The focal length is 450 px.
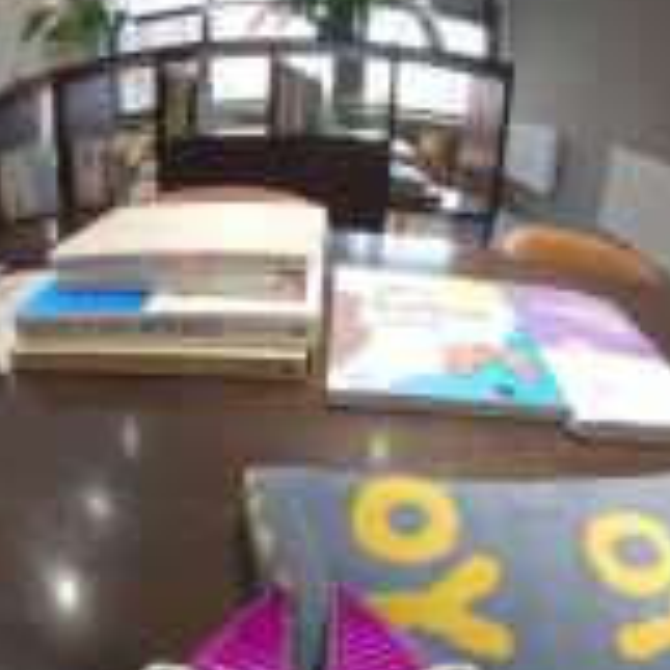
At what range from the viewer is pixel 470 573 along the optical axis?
186 millimetres

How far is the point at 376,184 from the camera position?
1365mm

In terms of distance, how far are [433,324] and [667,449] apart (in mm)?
240

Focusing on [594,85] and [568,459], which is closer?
[568,459]

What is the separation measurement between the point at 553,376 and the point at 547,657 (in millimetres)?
240

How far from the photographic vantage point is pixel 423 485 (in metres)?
0.24

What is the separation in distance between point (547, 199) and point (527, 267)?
3964 millimetres

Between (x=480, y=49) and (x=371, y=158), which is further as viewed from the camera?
(x=480, y=49)

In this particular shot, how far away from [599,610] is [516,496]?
8.4cm

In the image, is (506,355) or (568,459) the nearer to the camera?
(568,459)

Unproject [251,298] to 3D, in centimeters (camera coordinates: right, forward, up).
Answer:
(-6.2, 34.1, 2.9)

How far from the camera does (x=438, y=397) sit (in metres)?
0.31

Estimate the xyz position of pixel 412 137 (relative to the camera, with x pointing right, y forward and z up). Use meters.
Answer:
(0.901, 4.823, 2.294)

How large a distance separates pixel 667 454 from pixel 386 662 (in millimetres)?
329

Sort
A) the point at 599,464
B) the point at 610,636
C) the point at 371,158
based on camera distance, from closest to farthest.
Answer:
the point at 610,636
the point at 599,464
the point at 371,158

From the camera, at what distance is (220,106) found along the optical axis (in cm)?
480.6

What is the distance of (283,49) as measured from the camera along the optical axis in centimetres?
128.8

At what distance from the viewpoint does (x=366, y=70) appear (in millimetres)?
4924

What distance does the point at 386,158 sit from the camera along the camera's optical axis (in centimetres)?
132.6

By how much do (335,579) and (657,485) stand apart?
23.1cm

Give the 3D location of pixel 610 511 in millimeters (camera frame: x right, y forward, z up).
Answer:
(169, 221, -97)

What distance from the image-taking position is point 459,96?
4761 mm

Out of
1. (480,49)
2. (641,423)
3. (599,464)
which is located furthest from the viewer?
(480,49)
